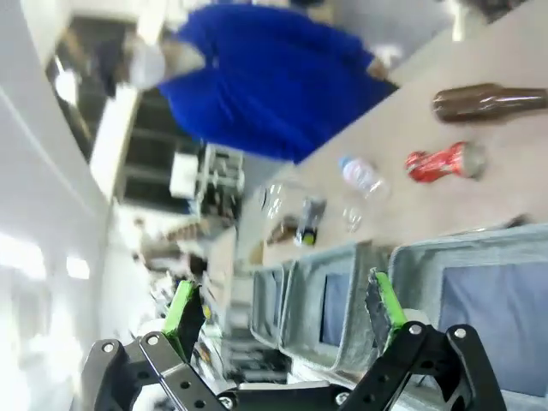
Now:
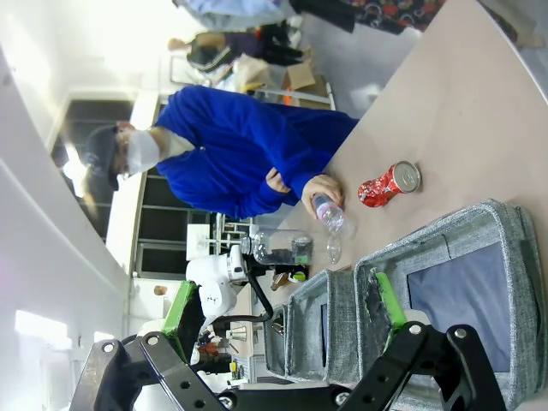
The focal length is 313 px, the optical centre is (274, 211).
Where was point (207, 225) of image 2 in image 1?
[195, 157]
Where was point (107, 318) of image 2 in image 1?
[83, 245]
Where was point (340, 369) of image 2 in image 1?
[352, 358]
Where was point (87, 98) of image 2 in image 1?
[91, 16]
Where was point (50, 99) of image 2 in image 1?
[51, 16]
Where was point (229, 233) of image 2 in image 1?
[217, 168]
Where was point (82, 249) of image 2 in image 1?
[66, 172]
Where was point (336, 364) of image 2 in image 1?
[348, 353]
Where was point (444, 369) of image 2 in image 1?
on the gripper
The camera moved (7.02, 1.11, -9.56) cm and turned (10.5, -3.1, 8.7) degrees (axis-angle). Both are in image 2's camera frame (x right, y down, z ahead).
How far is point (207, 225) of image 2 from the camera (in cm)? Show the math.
Match in image 1: (195, 157)
Lens distortion: small
With the camera's turn undone = (195, 157) rotated by (-10.5, 3.1, -8.7) degrees = (211, 226)
Disparity in x = 211 − 207 = 4 px, too small to triangulate
Estimated depth ≈ 636.1 cm
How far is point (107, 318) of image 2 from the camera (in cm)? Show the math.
Match in image 1: (83, 245)
Lens distortion: too large to triangulate
Estimated depth ≈ 407.9 cm
